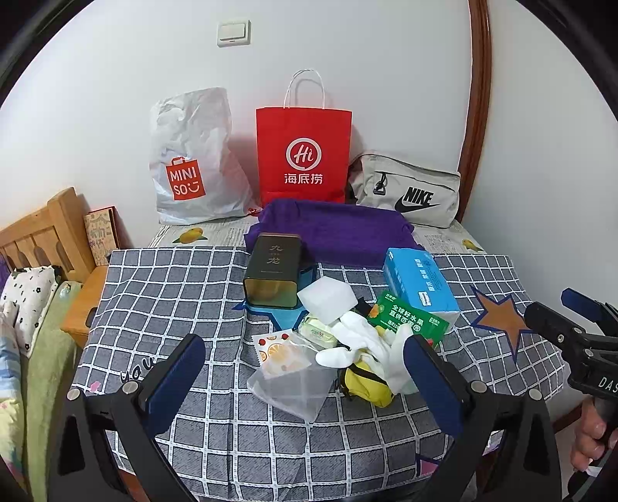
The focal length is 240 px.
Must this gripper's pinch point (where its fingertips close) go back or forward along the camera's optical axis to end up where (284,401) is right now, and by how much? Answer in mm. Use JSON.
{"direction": "forward", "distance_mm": 116}

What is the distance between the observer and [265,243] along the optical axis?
393mm

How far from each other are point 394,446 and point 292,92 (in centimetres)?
77.4

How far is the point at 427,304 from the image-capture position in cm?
30.4

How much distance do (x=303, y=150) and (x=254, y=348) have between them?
1.498 feet

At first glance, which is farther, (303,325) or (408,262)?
(408,262)

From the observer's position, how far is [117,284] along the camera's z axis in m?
0.377

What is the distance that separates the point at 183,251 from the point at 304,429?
1.276ft

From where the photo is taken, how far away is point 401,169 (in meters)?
0.565

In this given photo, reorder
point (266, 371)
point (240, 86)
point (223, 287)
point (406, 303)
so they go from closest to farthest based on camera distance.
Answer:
point (266, 371)
point (406, 303)
point (223, 287)
point (240, 86)

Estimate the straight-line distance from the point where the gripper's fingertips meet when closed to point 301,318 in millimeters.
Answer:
223

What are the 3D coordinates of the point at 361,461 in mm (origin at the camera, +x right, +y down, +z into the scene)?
(61, 209, 188)

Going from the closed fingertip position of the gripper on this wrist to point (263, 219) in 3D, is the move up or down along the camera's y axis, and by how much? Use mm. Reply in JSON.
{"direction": "up", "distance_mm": 141}

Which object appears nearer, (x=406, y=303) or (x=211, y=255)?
(x=406, y=303)

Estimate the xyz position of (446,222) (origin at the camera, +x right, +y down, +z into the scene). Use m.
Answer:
(0.420, -0.136, 0.608)

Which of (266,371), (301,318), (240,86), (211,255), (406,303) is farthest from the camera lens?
(240,86)

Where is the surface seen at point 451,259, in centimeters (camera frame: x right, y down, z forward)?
(33.8, -2.1, 47.2)

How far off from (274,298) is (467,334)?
0.324 m

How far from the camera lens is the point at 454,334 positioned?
1.060 feet

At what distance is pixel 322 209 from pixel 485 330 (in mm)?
470

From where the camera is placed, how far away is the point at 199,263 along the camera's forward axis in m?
0.424

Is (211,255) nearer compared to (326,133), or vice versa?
(211,255)

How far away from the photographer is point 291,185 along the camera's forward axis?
585mm

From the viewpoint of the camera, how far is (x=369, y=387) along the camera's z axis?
0.793 ft

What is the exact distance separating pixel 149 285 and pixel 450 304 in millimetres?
520

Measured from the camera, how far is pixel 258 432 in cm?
21.6

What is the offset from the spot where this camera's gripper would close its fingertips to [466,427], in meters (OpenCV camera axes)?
(0.049, 0.013, -0.084)
